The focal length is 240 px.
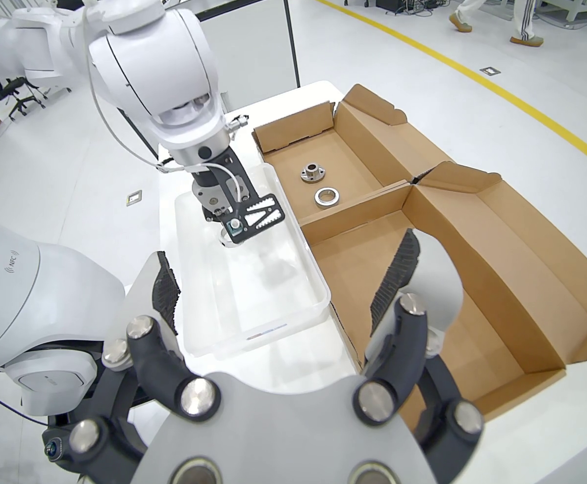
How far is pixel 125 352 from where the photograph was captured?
75 millimetres

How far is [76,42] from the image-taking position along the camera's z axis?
209 mm

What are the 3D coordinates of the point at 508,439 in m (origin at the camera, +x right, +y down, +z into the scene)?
(0.262, 0.241, 0.261)

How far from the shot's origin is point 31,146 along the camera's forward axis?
259.5 cm

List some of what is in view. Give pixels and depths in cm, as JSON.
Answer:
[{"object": "flange", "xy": [312, 173], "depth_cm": 52.3}]

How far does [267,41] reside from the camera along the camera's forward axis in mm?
866

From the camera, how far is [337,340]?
0.357 metres

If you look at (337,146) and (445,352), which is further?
(337,146)

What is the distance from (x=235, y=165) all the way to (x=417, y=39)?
3085 millimetres

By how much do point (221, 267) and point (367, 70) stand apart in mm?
2450

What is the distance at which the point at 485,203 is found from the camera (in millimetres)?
479

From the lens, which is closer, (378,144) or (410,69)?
(378,144)

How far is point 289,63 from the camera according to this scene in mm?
949

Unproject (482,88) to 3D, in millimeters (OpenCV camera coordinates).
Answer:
(1432, -1161, 1665)

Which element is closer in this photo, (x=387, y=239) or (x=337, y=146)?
(x=387, y=239)

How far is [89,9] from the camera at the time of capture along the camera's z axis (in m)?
0.188

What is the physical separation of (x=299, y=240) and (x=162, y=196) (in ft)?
1.462

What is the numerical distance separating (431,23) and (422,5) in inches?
24.06
